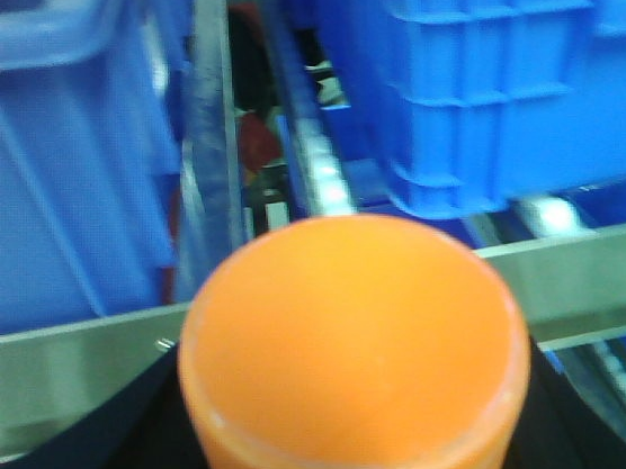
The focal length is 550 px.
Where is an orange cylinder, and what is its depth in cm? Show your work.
Position in the image: (355, 342)
Endpoints: (178, 362), (529, 362)
Apparent span = 529 - 178 = 351 px
Actual span ~ 4.9 cm
Depth = focal length * actual span / apparent span = 550 * 4.9 / 351 = 7.7 cm
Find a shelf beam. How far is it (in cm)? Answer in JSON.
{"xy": [608, 262], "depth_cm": 33.6}
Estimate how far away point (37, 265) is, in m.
0.260
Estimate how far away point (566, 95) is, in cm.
33.7
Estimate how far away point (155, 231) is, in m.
0.291
